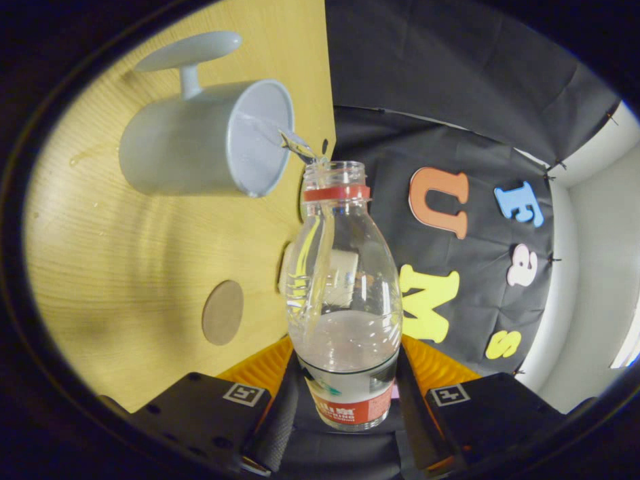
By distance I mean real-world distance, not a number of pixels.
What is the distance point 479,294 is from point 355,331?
101.7 centimetres

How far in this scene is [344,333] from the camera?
0.09m

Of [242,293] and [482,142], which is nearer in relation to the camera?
[242,293]

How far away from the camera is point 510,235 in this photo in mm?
817

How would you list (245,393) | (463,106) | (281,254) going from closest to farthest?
(245,393) < (281,254) < (463,106)

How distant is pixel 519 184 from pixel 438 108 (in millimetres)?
687

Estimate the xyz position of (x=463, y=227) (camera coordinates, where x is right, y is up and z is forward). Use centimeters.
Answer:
(61.5, 7.1, 82.0)

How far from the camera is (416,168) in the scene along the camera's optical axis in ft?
2.79

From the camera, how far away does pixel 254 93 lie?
0.08 m

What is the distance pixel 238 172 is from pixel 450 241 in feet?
3.03

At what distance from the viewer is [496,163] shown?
0.84 m

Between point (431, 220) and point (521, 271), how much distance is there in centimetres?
65.2

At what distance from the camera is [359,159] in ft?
2.81

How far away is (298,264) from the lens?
0.10m

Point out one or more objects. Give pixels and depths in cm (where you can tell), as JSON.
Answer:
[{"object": "round brown coaster", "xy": [222, 312], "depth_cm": 29.8}, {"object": "white wall", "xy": [600, 267]}, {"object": "wooden table", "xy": [112, 253]}, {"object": "clear plastic bottle", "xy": [342, 293]}, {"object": "grey handled cup", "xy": [205, 140], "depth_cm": 7.9}, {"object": "black cloth wall", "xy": [464, 97], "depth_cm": 63.6}]

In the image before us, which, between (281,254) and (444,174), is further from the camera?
(444,174)

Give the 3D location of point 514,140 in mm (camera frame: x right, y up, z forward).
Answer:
(1039, 665, 739)

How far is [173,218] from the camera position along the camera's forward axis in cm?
19.1
